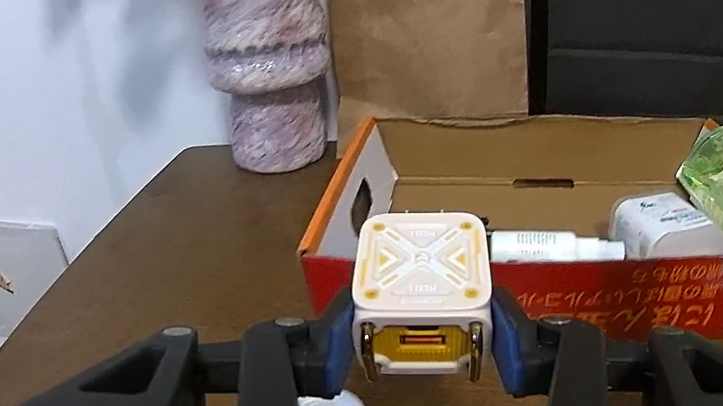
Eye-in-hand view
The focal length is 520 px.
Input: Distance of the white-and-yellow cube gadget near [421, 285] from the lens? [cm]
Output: 13.9
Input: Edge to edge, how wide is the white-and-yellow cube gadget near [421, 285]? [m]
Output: 0.037
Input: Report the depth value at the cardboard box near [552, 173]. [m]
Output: 0.492
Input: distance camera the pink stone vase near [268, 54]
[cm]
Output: 47.9
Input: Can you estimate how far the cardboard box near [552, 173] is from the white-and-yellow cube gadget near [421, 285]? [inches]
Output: 14.8
